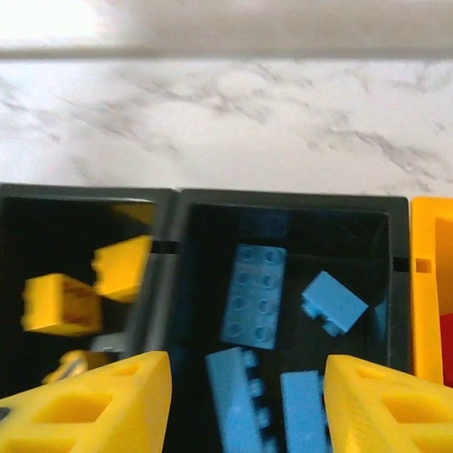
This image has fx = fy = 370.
Knock the blue lego @ column 256, row 287 into the yellow lego @ column 62, row 306: which way does the yellow lego @ column 62, row 306 go on camera, left or right? left
Cutting the print down the middle and keeping only the left piece, would you still have most of the yellow lego @ column 62, row 306? yes
